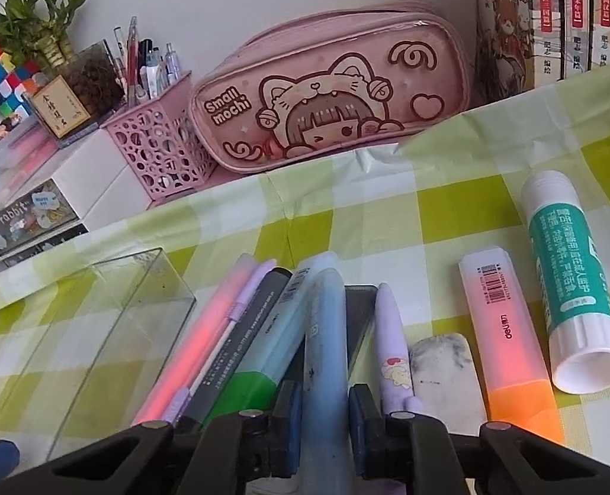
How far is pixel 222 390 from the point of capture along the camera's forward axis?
0.184 metres

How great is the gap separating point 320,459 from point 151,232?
0.263m

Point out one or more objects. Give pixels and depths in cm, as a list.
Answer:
- light blue pen (324, 342): 15.7 cm

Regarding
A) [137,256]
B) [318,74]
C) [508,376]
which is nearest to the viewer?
[508,376]

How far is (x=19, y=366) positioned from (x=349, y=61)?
353 millimetres

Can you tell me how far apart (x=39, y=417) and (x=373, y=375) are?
22.8 cm

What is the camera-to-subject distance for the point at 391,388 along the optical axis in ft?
0.502

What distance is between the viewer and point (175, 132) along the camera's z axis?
1.245 ft

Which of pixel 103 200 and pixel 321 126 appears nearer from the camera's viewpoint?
pixel 321 126

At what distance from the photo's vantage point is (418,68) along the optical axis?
29.8 centimetres

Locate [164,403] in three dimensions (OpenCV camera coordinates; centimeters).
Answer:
(-6.8, 7.4, 19.5)

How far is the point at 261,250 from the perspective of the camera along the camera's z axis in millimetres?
286

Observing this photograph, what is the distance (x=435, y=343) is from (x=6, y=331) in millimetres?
402

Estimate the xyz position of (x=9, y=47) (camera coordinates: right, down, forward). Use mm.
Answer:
(-275, -194, 313)

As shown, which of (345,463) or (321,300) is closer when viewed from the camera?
(345,463)

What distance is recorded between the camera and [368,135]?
1.087 ft

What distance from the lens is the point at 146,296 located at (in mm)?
296

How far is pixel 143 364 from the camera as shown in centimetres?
24.3
